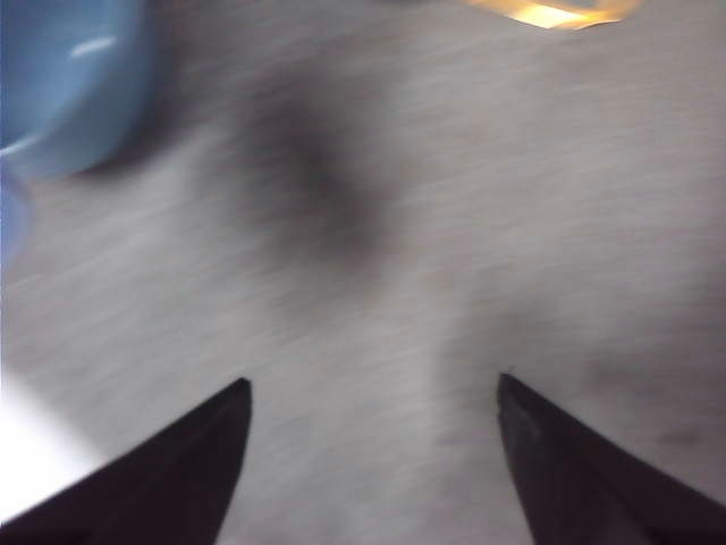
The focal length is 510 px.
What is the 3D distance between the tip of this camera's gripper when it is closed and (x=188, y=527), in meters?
0.049

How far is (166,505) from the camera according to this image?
0.083 meters

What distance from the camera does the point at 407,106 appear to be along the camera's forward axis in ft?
0.767

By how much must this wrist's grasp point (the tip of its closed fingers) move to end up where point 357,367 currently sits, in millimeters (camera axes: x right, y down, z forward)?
(-7, 9, 84)

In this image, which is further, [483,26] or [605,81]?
[483,26]

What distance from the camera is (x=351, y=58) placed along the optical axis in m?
0.249

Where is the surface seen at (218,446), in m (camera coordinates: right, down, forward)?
(-0.030, 0.035, 0.101)

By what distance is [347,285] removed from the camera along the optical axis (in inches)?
8.57

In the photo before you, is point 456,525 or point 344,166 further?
point 344,166

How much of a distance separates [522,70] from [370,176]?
0.262 feet

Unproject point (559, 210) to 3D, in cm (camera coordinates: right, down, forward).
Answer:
(7.4, -2.4, 20.2)

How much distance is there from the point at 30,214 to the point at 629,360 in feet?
0.979

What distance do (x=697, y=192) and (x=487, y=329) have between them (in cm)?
9.2

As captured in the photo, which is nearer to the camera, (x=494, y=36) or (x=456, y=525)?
(x=456, y=525)

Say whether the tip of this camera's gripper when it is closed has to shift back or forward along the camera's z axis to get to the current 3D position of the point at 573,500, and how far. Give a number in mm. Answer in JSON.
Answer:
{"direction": "back", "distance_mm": 39}

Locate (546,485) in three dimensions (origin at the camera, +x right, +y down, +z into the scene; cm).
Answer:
(3.2, 3.9, 9.4)

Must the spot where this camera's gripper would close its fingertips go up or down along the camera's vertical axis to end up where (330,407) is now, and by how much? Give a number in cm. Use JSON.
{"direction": "down", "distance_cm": 2.5}

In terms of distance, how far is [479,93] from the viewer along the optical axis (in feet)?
0.741

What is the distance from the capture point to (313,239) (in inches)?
8.98

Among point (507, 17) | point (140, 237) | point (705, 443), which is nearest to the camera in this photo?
point (705, 443)

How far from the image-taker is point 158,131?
0.270 meters

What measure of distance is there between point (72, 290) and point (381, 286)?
159mm

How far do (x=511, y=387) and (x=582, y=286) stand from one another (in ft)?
0.315

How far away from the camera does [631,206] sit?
7.70 inches

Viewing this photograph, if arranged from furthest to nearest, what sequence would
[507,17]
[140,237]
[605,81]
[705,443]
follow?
[140,237] > [507,17] > [605,81] > [705,443]

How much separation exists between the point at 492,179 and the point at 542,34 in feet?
0.234

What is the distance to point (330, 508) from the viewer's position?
0.195 metres
